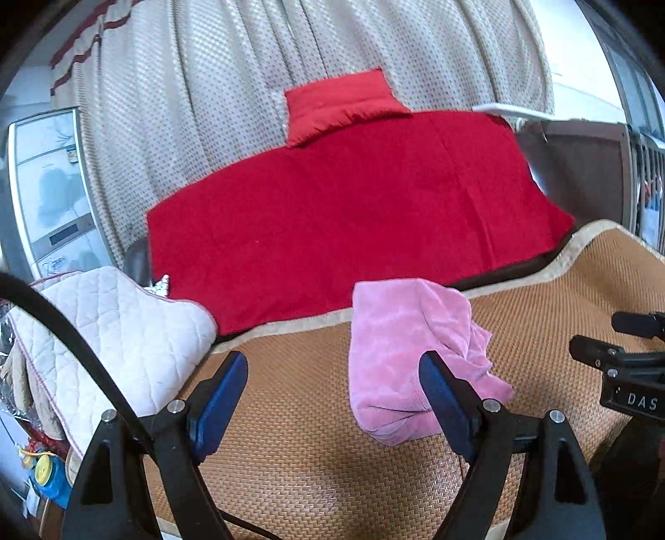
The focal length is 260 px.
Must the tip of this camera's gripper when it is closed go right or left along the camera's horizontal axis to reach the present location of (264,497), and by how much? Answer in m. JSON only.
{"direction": "left", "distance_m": 0.084}

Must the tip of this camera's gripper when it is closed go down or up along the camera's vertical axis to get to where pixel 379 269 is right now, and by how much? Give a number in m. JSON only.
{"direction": "up", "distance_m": 0.067}

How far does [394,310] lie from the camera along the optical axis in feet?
1.224

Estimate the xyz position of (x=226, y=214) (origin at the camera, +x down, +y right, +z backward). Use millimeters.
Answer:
(-199, -302, -670)

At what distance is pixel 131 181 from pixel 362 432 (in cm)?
122.1

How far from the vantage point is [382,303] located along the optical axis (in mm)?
398

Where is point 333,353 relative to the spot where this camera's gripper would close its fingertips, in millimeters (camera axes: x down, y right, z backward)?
(93, 3, -321)

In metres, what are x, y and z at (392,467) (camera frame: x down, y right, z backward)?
(0.215, 0.071, -0.234)

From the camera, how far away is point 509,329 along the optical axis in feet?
1.191

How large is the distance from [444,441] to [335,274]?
1.434ft

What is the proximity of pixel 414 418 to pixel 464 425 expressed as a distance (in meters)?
0.227

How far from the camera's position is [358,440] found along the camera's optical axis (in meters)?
0.279

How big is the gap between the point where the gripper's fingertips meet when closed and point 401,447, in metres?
0.224

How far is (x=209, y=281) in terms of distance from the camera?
0.646 meters

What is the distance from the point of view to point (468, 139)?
0.565 metres

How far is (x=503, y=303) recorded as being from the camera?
42.7 cm

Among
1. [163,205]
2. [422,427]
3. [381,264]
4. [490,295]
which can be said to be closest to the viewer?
[422,427]

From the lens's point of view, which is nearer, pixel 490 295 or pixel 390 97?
pixel 490 295

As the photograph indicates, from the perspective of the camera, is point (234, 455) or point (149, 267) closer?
point (234, 455)

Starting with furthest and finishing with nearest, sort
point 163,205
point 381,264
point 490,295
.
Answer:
point 163,205
point 381,264
point 490,295

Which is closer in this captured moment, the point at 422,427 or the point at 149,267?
the point at 422,427

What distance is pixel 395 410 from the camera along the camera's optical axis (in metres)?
0.246

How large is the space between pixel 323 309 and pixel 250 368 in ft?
0.712

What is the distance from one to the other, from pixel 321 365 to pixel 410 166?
52.2cm

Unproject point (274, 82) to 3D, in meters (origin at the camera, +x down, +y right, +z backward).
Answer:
(-0.763, -0.215, -0.724)

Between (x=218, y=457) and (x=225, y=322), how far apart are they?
37.8cm

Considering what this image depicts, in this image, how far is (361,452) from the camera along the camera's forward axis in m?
0.264
